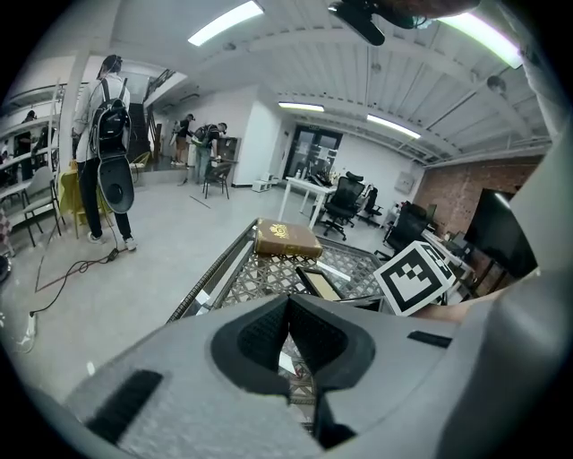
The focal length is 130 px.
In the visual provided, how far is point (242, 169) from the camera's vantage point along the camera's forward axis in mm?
3514

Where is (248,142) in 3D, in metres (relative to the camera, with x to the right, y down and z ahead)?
(-1.019, -2.342, 3.241)

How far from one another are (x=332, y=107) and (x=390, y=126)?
5.101 feet

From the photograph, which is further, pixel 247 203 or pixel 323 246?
pixel 247 203

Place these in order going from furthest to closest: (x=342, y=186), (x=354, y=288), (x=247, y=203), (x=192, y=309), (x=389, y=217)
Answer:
(x=389, y=217), (x=247, y=203), (x=342, y=186), (x=354, y=288), (x=192, y=309)

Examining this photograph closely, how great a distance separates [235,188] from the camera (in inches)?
139.52

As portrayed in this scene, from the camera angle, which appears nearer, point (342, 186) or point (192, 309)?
point (192, 309)

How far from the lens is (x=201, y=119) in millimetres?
3267

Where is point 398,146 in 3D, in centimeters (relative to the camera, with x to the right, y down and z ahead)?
(349.2, -251.7, 305.2)

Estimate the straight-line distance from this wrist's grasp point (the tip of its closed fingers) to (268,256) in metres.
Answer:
0.313

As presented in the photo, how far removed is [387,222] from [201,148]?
5836 mm

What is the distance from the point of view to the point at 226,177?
2637 mm

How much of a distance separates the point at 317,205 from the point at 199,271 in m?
1.526

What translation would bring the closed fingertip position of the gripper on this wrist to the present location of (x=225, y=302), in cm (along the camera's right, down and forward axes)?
(-13.3, 10.0, 13.3)

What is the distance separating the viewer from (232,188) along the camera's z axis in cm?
344.6

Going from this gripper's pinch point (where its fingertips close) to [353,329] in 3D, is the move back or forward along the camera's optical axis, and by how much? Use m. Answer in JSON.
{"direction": "back", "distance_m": 0.057}

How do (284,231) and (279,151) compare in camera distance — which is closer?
(284,231)

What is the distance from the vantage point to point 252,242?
0.465 meters

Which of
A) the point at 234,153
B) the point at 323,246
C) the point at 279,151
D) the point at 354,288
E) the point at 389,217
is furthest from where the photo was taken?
the point at 279,151

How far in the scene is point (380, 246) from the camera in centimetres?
267.6

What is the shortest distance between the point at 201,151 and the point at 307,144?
3.679 m

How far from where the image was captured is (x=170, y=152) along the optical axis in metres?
3.123

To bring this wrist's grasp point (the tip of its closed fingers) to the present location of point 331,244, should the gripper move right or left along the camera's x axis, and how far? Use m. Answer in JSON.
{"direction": "right", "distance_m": 0.204}

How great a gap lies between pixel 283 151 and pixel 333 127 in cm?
203.5

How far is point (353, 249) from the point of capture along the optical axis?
1.977 feet

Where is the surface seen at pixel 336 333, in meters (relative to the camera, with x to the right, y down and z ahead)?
(0.026, 0.055, 0.057)

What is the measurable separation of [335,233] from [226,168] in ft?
8.481
